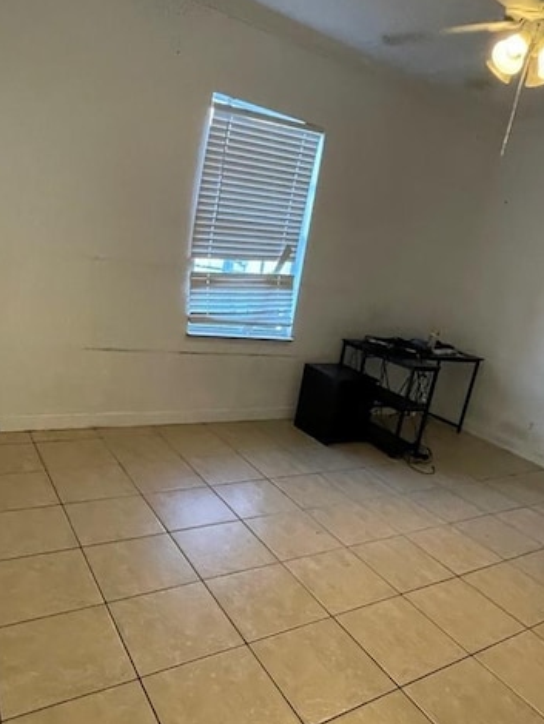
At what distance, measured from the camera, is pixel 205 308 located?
380cm

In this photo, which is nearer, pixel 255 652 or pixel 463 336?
pixel 255 652

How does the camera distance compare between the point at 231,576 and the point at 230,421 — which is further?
the point at 230,421

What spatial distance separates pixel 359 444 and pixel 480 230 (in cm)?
226

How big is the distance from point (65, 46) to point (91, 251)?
100 cm

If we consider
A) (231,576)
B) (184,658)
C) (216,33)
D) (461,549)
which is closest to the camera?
(184,658)

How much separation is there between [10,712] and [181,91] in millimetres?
3182

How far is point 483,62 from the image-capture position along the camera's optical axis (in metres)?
3.60

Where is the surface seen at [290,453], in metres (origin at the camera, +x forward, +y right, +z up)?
(3.70, 0.13, -0.66)

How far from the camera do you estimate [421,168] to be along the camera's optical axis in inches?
175

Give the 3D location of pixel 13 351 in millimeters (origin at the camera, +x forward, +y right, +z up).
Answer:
(3248, -1497, 28)

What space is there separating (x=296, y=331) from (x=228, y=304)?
615 millimetres

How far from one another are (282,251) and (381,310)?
1081 mm

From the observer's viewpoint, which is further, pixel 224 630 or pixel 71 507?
pixel 71 507

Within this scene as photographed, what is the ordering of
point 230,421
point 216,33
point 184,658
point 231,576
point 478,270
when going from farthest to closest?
point 478,270 > point 230,421 > point 216,33 > point 231,576 > point 184,658

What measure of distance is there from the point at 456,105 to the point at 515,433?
2626 millimetres

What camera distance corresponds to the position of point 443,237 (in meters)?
4.75

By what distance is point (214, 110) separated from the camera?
352 centimetres

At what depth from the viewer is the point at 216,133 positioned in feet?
11.7

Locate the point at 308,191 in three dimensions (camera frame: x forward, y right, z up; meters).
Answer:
(3.99, 0.27, 1.15)

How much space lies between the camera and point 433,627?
211 cm

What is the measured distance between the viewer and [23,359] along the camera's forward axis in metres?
3.29

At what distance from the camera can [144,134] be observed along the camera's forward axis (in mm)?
3332
